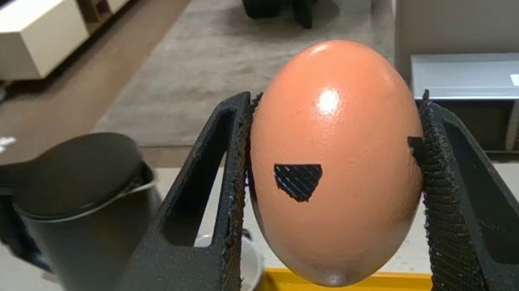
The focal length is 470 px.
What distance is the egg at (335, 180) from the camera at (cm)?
9.6 cm
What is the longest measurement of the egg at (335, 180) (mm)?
57 mm
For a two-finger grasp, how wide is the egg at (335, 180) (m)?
0.036 m
